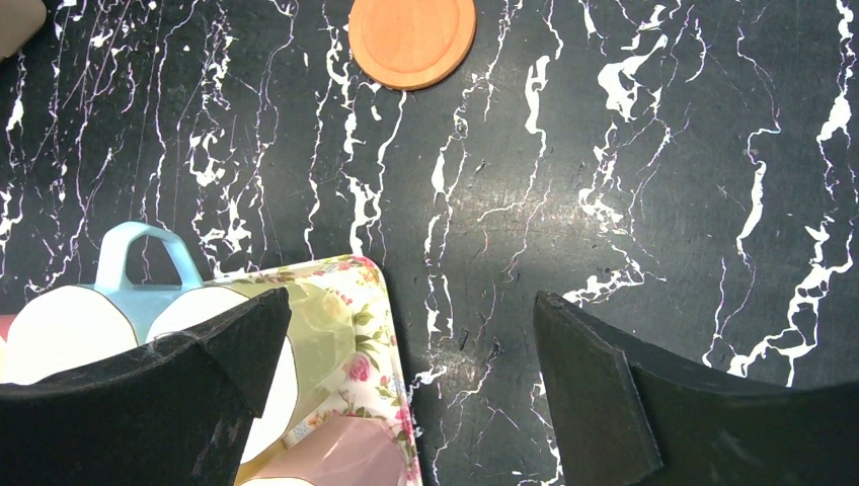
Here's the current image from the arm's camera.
Give the along-axis distance from the fingertip plane to the orange wooden coaster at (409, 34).

Approx. 22.5 cm.

